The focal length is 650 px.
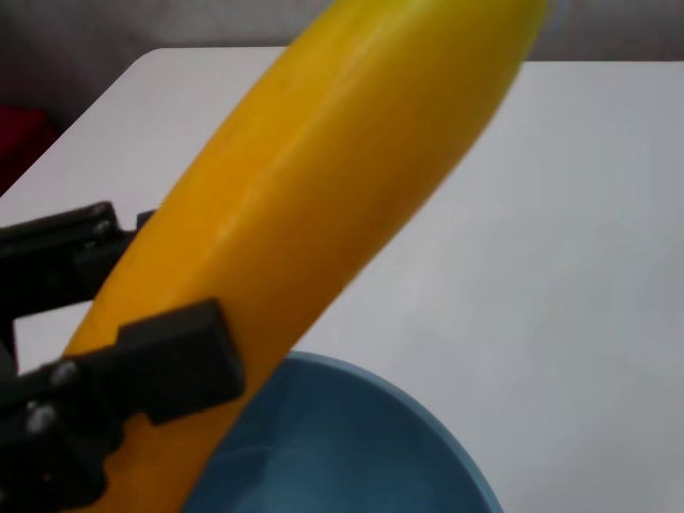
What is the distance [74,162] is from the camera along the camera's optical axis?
2.270 feet

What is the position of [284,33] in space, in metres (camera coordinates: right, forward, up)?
(-0.068, 0.683, 0.236)

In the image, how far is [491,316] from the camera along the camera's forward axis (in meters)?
0.37

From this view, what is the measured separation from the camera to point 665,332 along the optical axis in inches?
12.81

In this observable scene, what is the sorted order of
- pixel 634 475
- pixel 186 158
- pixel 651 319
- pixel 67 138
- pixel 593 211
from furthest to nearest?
pixel 67 138 → pixel 186 158 → pixel 593 211 → pixel 651 319 → pixel 634 475

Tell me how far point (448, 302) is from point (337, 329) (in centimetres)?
7.2

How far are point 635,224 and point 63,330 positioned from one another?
0.41 m

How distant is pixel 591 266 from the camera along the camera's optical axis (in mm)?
366

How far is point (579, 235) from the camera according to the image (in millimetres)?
383

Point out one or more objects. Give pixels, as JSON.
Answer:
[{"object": "bowl", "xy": [353, 450]}, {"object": "banana", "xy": [322, 203]}]

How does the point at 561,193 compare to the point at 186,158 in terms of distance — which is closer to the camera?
the point at 561,193

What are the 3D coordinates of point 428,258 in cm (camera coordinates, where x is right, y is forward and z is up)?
(5.1, 41.6, 0.0)

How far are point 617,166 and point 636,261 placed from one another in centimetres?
7.7

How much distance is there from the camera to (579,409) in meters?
0.32

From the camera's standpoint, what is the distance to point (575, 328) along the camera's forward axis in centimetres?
34.5

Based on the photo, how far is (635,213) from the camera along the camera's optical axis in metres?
0.38

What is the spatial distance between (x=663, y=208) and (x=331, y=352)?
21.0 centimetres

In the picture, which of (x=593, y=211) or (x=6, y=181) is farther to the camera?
(x=6, y=181)
